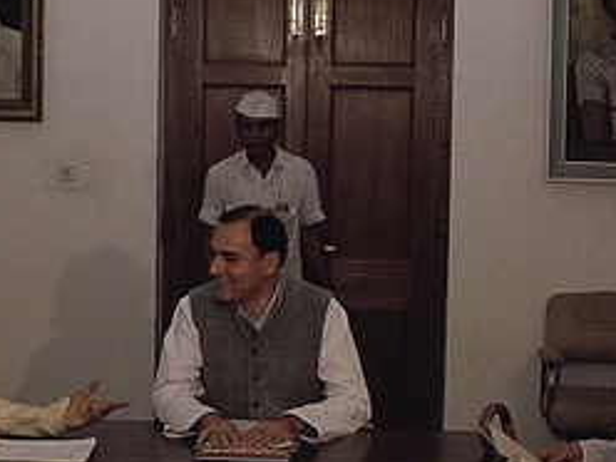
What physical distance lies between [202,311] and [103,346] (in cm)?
227

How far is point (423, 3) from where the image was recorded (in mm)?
6692

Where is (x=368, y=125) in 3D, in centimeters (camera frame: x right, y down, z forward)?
(24, -42, 675)

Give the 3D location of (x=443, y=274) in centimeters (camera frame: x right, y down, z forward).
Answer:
(55, 18, 677)

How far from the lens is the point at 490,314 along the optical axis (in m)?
6.75

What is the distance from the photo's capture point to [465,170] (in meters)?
6.74

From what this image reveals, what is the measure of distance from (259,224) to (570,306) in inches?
90.2

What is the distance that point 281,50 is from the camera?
6693 mm

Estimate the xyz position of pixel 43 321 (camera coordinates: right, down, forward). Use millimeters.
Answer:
(-1080, 369, 6756)

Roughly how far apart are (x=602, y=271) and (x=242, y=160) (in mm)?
1518

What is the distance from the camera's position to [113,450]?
3908 millimetres

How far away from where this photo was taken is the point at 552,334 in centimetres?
646

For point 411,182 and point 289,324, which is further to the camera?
point 411,182

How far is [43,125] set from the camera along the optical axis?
6.71 metres

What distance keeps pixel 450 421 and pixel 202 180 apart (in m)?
1.41

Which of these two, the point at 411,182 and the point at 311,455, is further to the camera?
the point at 411,182

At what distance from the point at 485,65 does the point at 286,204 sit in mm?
982

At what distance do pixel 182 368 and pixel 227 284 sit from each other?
0.26 meters

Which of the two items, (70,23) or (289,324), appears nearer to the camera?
(289,324)

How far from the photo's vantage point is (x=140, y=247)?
6733mm

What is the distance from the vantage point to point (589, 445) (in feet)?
13.4
